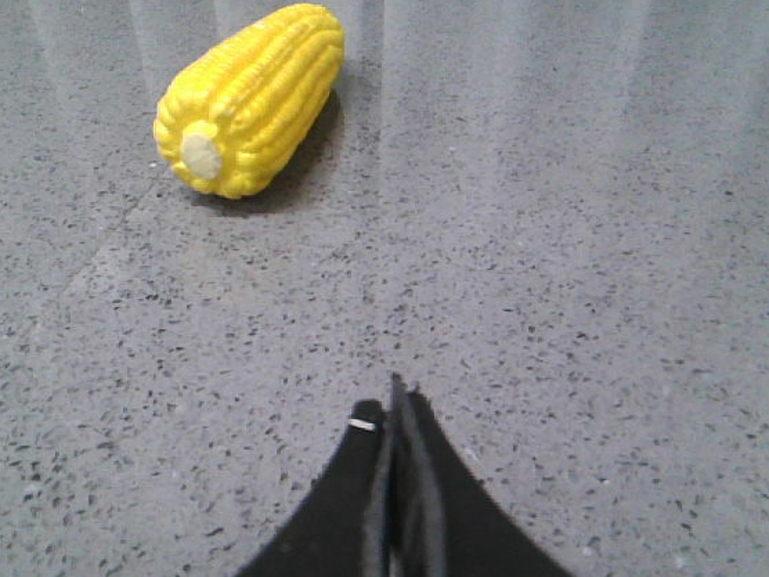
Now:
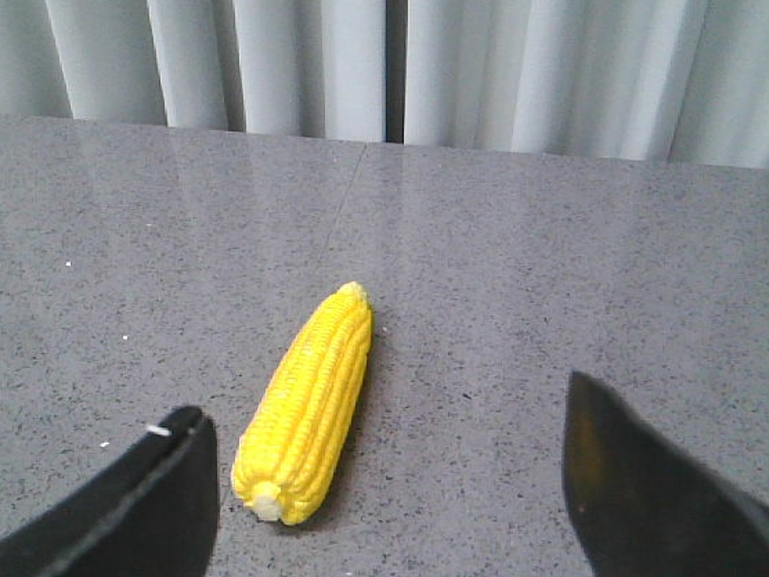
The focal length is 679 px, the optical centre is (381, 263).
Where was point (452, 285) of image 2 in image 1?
[443, 45]
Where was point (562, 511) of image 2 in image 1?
[585, 201]
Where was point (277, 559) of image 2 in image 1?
[216, 234]
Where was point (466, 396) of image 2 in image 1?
[461, 119]
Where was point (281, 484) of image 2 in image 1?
[218, 119]
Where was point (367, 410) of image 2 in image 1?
[338, 127]
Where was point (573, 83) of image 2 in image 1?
out of view
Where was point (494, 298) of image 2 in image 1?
[492, 54]
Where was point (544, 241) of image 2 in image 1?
[548, 18]
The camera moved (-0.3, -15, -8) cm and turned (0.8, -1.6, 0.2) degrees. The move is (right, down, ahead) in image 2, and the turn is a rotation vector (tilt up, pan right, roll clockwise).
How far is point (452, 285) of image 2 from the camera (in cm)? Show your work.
Same point in image 1: (443, 45)
Lens distortion: small
Without the rotation = (443, 45) rotated by (-0.8, 1.6, -0.2) degrees = (461, 55)
Parallax in y = 55 − 285 = -230 px
Pixels from centre = 55 − 263 = -208 px
Depth = (focal length × move down − pixels from centre × move ahead) ÷ parallax = (679 × (-15) − (-208) × (-8)) ÷ (-230) = (-10185 − 1664) ÷ (-230) = -11849 ÷ (-230) = 51.5 cm
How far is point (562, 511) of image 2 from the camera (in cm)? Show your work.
Same point in image 1: (585, 201)
Lens distortion: small
Without the rotation = (585, 201) rotated by (-0.8, 1.6, -0.2) degrees = (605, 209)
Parallax in y = 209 − 511 = -302 px
Pixels from centre = 209 − 263 = -54 px
Depth = (focal length × move down − pixels from centre × move ahead) ÷ parallax = (679 × (-15) − (-54) × (-8)) ÷ (-302) = (-10185 − 432) ÷ (-302) = -10617 ÷ (-302) = 35.2 cm
